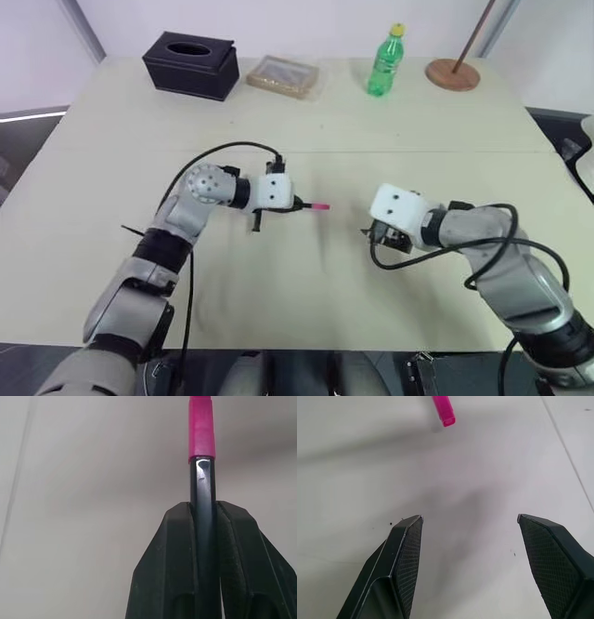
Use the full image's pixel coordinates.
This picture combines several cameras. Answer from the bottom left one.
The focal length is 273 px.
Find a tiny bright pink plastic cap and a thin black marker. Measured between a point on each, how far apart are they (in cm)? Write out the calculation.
Tiny bright pink plastic cap: pixel (200, 424), depth ≈ 10.6 cm
Thin black marker: pixel (202, 477), depth ≈ 9.6 cm
Offset in the image plane ≈ 2.1 cm
Depth offset = 10.6 − 9.6 = 1.0 cm
Total distance = √(offset in the image plane² + depth offset²) = √(2.1² + 1.0²) = 2.3 cm
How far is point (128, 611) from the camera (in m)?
0.058
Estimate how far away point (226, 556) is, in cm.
7.4
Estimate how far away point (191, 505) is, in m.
0.094
